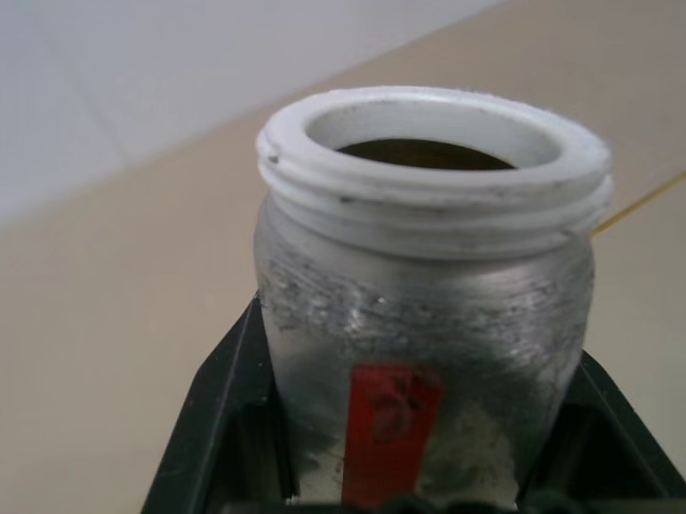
Please determine how far apart the spot at (339, 424) and the spot at (424, 121) are. I need it in centimeters. Roughly is fine. 5 cm
How far into the scene is the spot at (273, 352), counting from the camera? I need it in centimeters. Roughly is fine. 6 cm
What's the distance to the spot at (540, 457) from the camera position? I need it in centimeters. Roughly is fine. 6 cm
Tell me how far into the scene the spot at (491, 498) sits, measured from the camera. I need it in centimeters. Roughly is fine. 6 cm
Report the depth value at the spot at (339, 424). I need it in centimeters. Roughly is fine. 6 cm
Where along the depth axis is the spot at (424, 121), counting from the camera? I need it in centimeters. Roughly is fine. 6 cm
Estimate depth: the spot at (606, 389). I need it in centimeters. Roughly is fine. 6 cm
